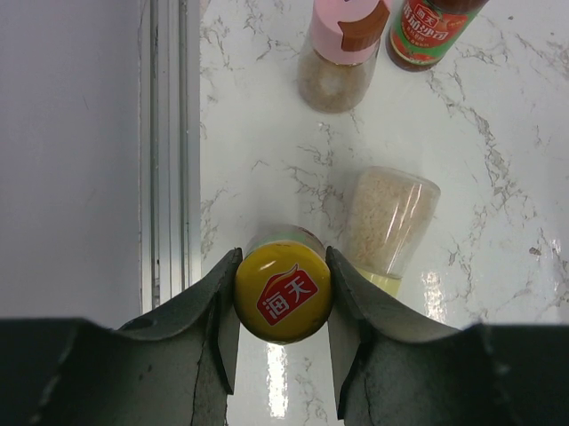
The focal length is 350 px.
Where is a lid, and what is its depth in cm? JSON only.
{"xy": [283, 292], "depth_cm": 10.9}
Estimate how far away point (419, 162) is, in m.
0.305
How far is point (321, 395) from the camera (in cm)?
29.1
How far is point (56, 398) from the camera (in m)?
0.035
